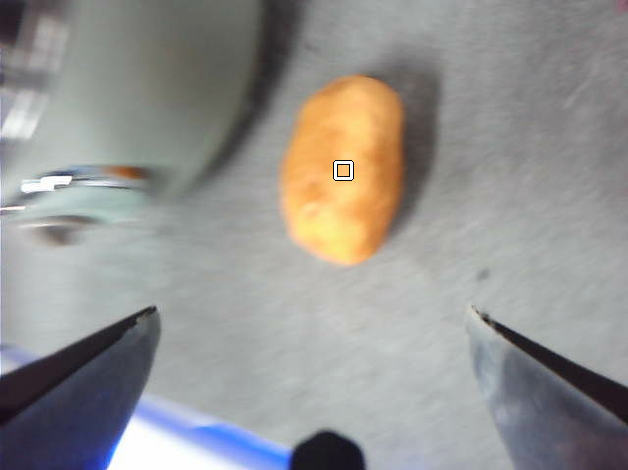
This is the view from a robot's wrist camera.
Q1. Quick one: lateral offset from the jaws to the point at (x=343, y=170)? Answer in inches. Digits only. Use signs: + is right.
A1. +0.4

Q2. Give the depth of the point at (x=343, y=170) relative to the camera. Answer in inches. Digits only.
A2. 8.3

